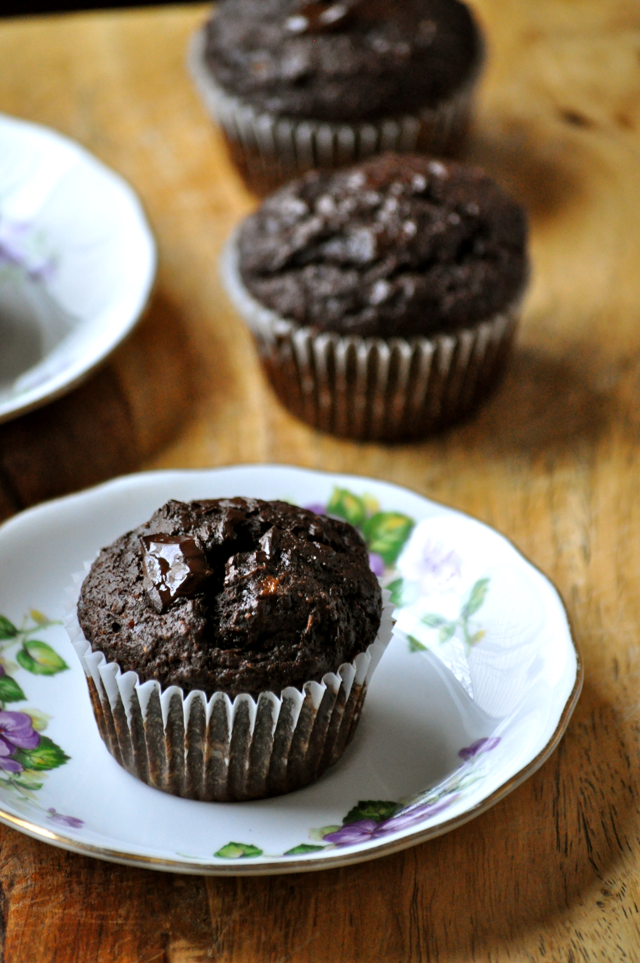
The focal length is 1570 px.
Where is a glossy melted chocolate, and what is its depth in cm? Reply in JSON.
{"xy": [173, 568], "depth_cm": 33.7}
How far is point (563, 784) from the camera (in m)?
0.36
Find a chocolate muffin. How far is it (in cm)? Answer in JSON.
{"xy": [229, 645], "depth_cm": 33.3}
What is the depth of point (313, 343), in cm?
44.9
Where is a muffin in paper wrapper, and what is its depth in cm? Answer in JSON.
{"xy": [226, 725], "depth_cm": 33.5}
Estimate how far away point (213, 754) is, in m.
0.34
